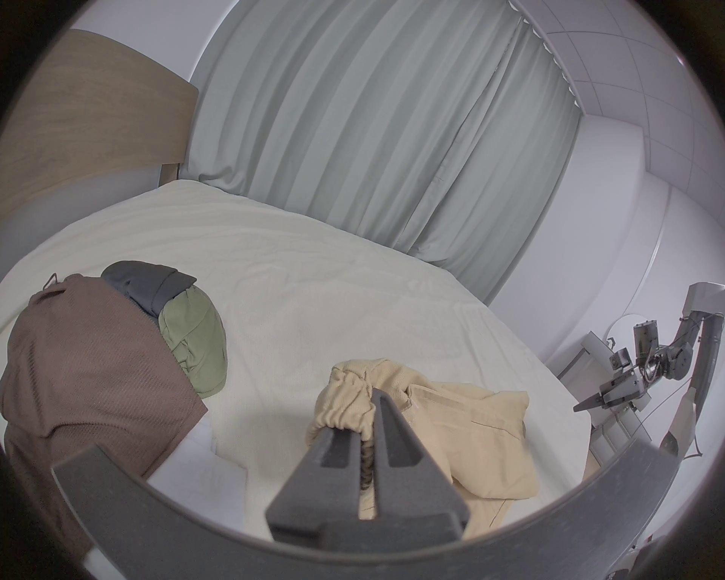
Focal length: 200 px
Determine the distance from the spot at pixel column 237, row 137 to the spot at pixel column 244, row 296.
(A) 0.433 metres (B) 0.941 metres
B
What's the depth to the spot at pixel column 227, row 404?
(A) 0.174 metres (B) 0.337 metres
A
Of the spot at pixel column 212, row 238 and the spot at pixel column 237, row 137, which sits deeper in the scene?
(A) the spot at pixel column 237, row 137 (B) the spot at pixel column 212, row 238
A
